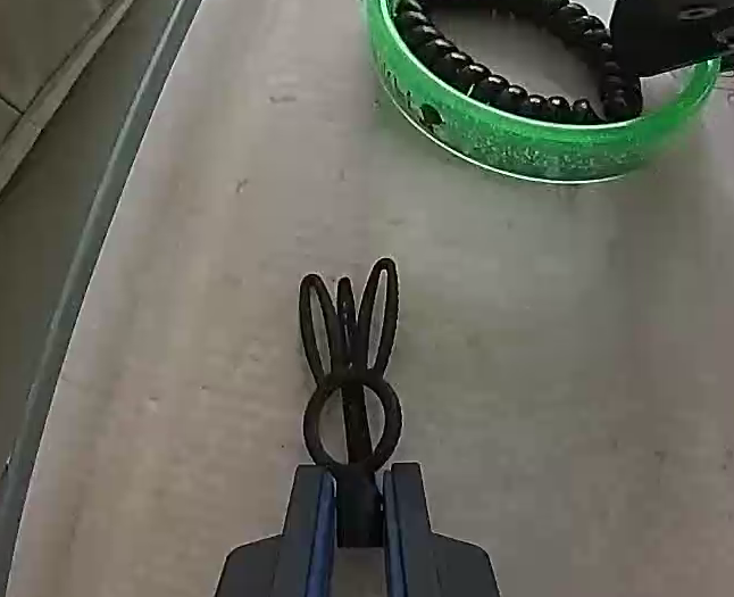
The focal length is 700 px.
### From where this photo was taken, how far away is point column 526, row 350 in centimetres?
14 cm

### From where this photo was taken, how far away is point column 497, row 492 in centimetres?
13 cm

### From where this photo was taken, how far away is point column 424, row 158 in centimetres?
15 cm

